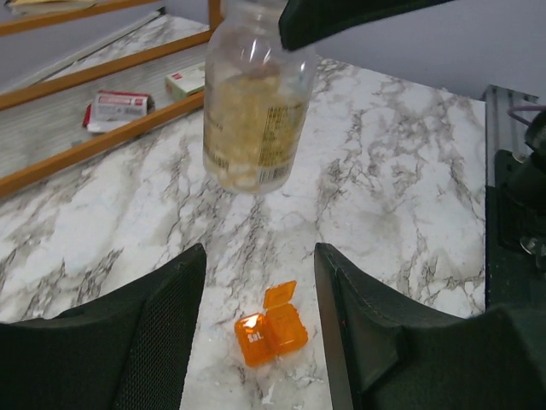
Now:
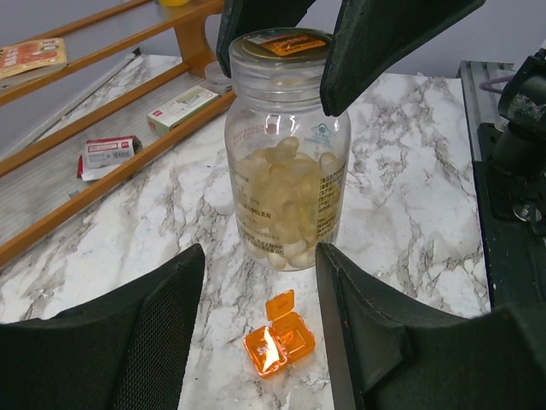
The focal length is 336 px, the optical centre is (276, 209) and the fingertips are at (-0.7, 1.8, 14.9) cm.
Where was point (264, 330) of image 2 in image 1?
[257, 318]
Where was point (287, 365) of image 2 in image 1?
[274, 356]
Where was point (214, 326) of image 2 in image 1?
[205, 305]
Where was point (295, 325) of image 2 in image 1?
[289, 318]
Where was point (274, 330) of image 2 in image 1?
[266, 319]
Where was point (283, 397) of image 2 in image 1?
[266, 388]
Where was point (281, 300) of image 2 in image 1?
[280, 290]
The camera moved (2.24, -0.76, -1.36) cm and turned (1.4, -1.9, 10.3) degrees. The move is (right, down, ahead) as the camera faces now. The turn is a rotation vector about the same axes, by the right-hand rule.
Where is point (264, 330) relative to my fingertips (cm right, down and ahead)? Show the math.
Same point in image 1: (257, 318)
Lens distortion: small
Without the rotation = (257, 318) rotated by (-1.4, 1.9, -10.3) degrees = (289, 328)
Shift in x = 289 − 264 = 25 px
Pixels from centre = 289 − 276 = 13 px
Depth = (focal length × move right − pixels from centre × move ahead) ÷ shift = (336 × 2.24 − 13 × (-1.36)) ÷ 25 = (752.64 − (-17.68)) ÷ 25 = 770.32 ÷ 25 = 30.8 cm
Right of the camera = (x − centre x) × depth ÷ focal length = (264 − 276) × 30.8 ÷ 336 = -1.1 cm
Down from the camera = (y − centre y) × depth ÷ focal length = (330 − 209) × 30.8 ÷ 336 = 11.1 cm
Offset = (right, down, depth) − fingertips = (-1.1, 11.1, 30.8) − (-0.7, 1.8, 14.9) = (-0.4, 9.3, 15.9) cm
Would the fingertips close on that exact spot? no
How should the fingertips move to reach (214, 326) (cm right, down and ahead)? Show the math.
Same point in image 1: (205, 305)
Lens distortion: small
Without the rotation = (205, 305) rotated by (-1.4, 1.9, -10.3) degrees = (235, 324)
Shift in x = 235 − 214 = 21 px
Pixels from centre = 235 − 276 = -41 px
Depth = (focal length × move right − pixels from centre × move ahead) ÷ shift = (336 × 2.24 − (-41) × (-1.36)) ÷ 21 = (752.64 − 55.76) ÷ 21 = 696.88 ÷ 21 = 33.2 cm
Right of the camera = (x − centre x) × depth ÷ focal length = (214 − 276) × 33.2 ÷ 336 = -6.1 cm
Down from the camera = (y − centre y) × depth ÷ focal length = (326 − 209) × 33.2 ÷ 336 = 11.6 cm
Offset = (right, down, depth) − fingertips = (-6.1, 11.6, 33.2) − (-0.7, 1.8, 14.9) = (-5.4, 9.8, 18.3) cm
Would the fingertips close on that exact spot? no
